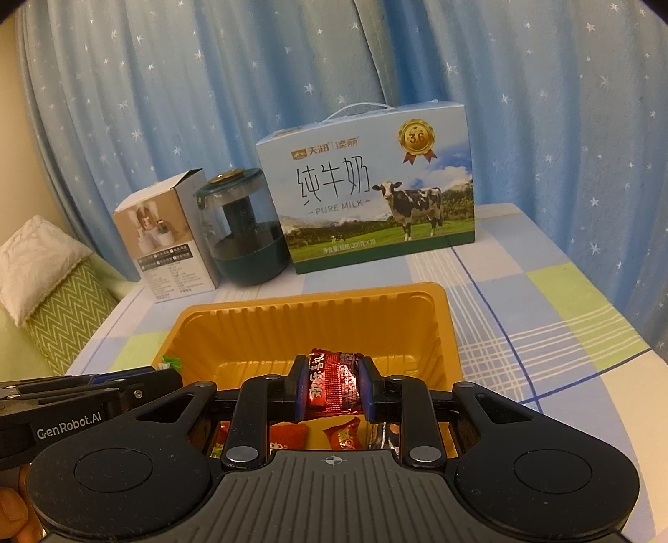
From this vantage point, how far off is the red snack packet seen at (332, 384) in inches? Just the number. 4.8
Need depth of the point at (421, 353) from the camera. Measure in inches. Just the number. 10.6
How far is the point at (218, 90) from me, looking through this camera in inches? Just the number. 23.5
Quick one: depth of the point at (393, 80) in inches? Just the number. 17.7
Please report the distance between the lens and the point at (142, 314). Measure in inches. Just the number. 19.0
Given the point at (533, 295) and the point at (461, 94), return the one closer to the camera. point at (533, 295)
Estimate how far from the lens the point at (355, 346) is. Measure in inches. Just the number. 11.6
